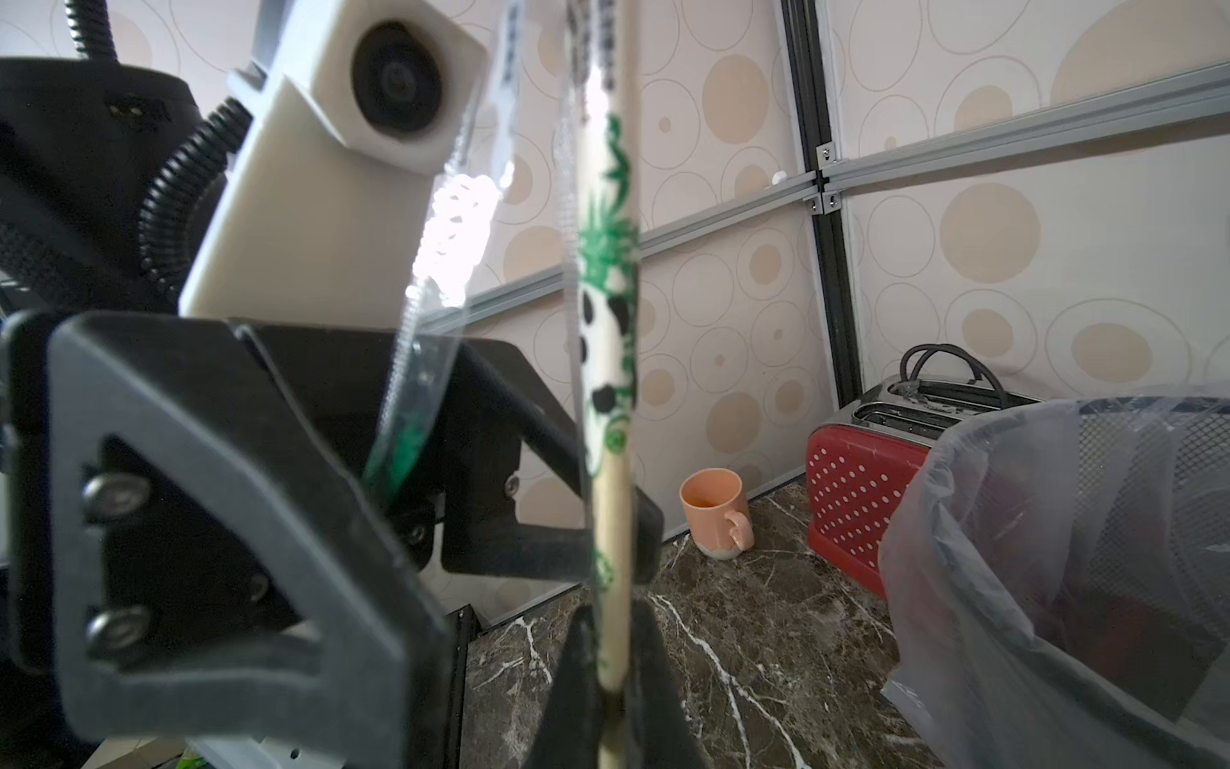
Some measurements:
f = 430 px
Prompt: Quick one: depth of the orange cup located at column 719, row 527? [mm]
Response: 583 mm

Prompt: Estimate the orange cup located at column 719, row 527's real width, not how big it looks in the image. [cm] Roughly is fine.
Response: 8 cm

